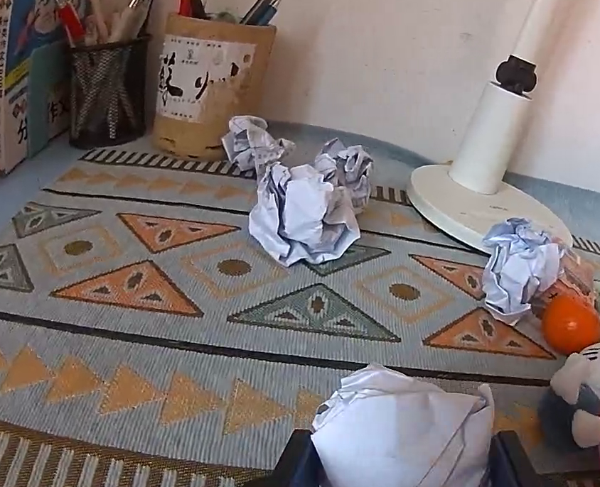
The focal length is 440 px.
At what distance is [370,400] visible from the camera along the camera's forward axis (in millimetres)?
100

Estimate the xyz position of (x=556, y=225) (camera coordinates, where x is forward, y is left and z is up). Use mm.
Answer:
(349, -230, 24)

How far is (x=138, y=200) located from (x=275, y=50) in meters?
0.20

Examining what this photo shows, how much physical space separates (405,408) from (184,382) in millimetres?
106

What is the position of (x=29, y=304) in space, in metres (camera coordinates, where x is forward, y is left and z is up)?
(0.195, 0.143, -0.022)

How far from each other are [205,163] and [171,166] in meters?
0.03

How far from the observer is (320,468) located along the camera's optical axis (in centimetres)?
10.8

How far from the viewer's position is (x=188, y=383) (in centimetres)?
17.0

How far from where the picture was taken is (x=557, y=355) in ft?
0.71

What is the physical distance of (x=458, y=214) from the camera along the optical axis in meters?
0.32

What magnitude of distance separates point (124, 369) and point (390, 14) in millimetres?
370

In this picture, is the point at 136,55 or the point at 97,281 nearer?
the point at 97,281

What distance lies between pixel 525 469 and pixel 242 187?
284mm

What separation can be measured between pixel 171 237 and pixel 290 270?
0.253 feet

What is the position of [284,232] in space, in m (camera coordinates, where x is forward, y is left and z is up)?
(0.248, 0.009, 0.006)

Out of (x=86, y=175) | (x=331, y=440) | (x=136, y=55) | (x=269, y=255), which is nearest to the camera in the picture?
(x=331, y=440)

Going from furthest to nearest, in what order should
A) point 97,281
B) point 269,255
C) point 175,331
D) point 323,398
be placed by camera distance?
point 269,255 > point 97,281 > point 175,331 > point 323,398

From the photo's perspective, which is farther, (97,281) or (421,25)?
(421,25)

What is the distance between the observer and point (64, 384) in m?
0.16

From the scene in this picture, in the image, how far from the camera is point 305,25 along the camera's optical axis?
38.5 cm

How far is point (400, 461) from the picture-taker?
9.2cm

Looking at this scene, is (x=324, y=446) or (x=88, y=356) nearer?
(x=324, y=446)

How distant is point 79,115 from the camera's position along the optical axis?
36.0cm
